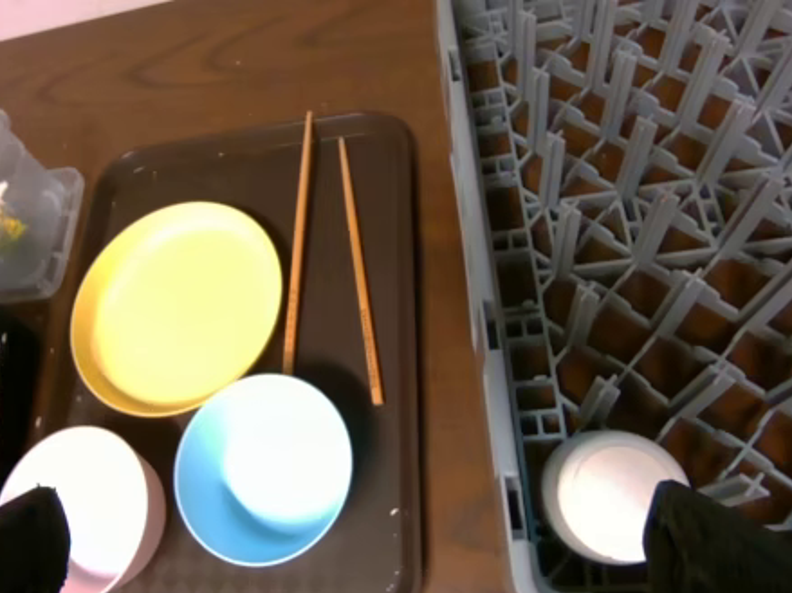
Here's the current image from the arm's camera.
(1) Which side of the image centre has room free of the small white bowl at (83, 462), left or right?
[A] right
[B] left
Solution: A
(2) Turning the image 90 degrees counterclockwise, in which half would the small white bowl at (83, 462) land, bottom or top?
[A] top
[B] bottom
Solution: B
